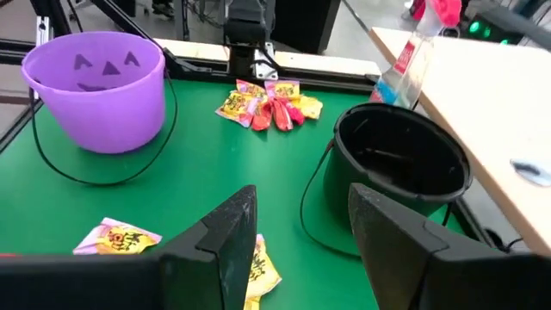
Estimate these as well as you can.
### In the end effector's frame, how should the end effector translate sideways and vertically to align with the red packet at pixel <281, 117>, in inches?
In the end effector's frame, pointing the fingers straight at the red packet at pixel <281, 117> calls for a shift of 0.1 in to the right and 2.8 in down.

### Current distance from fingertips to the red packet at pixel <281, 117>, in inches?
It's 17.7 in.

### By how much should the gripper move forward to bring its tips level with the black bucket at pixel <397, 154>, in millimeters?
Roughly 331 mm ahead of the tips.

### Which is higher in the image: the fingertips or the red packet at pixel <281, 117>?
In the image, the red packet at pixel <281, 117> appears higher than the fingertips.

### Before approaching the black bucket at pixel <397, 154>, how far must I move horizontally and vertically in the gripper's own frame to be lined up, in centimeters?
You'd move 18.9 cm to the right and 10.6 cm down.

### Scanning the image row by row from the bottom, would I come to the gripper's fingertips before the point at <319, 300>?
No.

